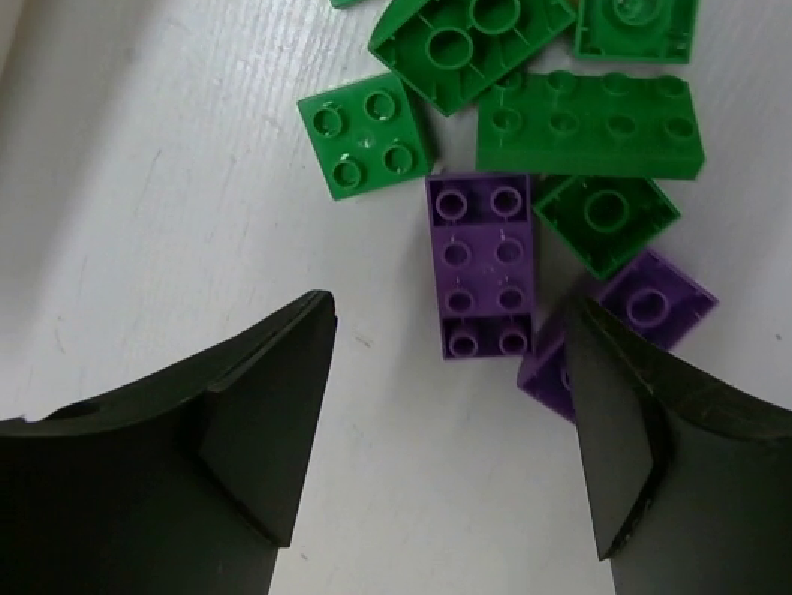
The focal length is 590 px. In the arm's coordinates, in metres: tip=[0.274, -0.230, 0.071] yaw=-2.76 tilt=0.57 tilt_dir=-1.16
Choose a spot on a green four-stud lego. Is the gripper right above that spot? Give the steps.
Green four-stud lego: at (370, 138)
Spot straight below the gripper: (453, 260)
Offset right in the image ≈ -0.025 m
Offset up in the image ≈ 0.038 m
Image right, in the arm's axes = (cos(yaw), sin(yaw)) = (cos(-2.76), sin(-2.76)) = (-0.928, -0.372)
Image up, in the arm's axes = (-sin(yaw), cos(yaw)) = (0.372, -0.928)
Move = offset right × image right + offset up × image up = -0.025 × (-0.928, -0.372) + 0.038 × (0.372, -0.928) = (0.037, -0.026) m
Goal = tip + move = (0.274, -0.230) + (0.037, -0.026) = (0.311, -0.256) m
Distance to move = √(0.037² + (-0.026)²) = 0.045 m
Lined up (within 0.02 m)? 0.045 ≥ 0.02, so no
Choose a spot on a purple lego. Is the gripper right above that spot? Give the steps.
Purple lego: at (481, 212)
Spot straight below the gripper: (453, 260)
Offset right in the image ≈ 0.008 m
Offset up in the image ≈ 0.015 m
Image right, in the arm's axes = (cos(yaw), sin(yaw)) = (cos(-2.76), sin(-2.76)) = (-0.928, -0.372)
Image up, in the arm's axes = (-sin(yaw), cos(yaw)) = (0.372, -0.928)
Move = offset right × image right + offset up × image up = 0.008 × (-0.928, -0.372) + 0.015 × (0.372, -0.928) = (-0.002, -0.017) m
Goal = tip + move = (0.274, -0.230) + (-0.002, -0.017) = (0.272, -0.247) m
Distance to move = √((-0.002)² + (-0.017)²) = 0.017 m
Lined up (within 0.02 m)? 0.017 < 0.02, so yes
